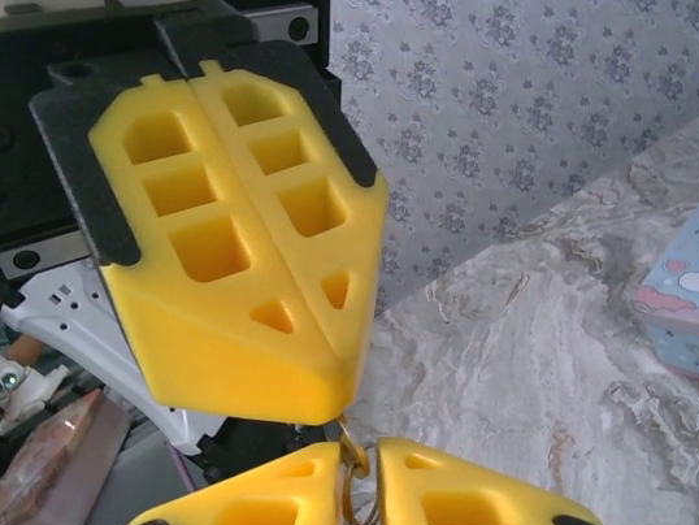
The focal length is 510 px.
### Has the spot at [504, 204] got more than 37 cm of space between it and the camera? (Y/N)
Y

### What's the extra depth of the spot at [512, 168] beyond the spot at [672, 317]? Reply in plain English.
36.6 cm, approximately.

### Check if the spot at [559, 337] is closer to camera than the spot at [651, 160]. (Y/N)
Y

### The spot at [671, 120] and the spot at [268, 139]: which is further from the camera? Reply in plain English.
The spot at [671, 120] is more distant.

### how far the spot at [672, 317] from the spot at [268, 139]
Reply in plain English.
Estimated: 36.6 cm.

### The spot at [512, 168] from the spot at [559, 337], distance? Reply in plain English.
I'd say 30.5 cm.

